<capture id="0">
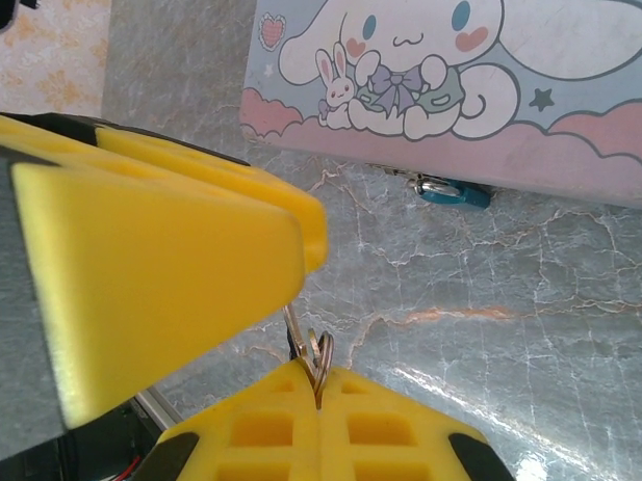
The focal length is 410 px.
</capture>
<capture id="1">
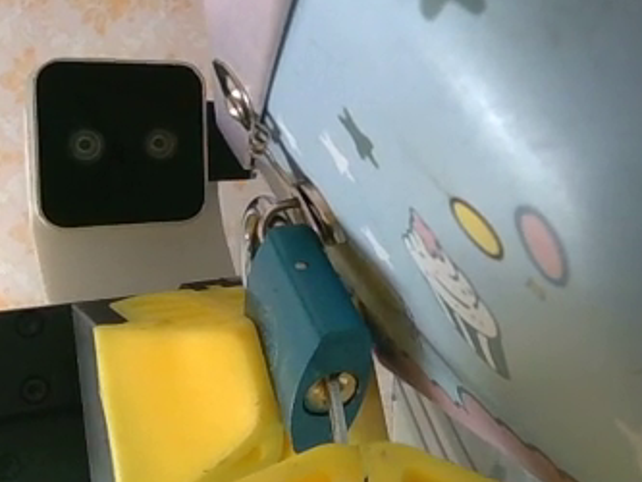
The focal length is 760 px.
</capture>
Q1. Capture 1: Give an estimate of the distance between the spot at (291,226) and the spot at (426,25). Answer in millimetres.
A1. 64 mm

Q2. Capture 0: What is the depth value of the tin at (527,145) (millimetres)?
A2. 105 mm

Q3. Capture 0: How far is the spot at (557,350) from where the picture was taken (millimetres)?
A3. 166 mm

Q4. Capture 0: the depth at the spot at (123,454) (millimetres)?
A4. 410 mm

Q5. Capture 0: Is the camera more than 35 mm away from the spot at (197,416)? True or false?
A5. true

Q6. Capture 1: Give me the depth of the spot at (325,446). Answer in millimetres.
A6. 89 mm

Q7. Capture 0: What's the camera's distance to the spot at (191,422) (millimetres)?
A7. 68 mm

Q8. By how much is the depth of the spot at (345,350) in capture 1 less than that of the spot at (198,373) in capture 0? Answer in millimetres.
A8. 254 mm

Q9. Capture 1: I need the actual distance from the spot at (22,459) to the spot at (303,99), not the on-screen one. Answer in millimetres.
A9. 126 mm

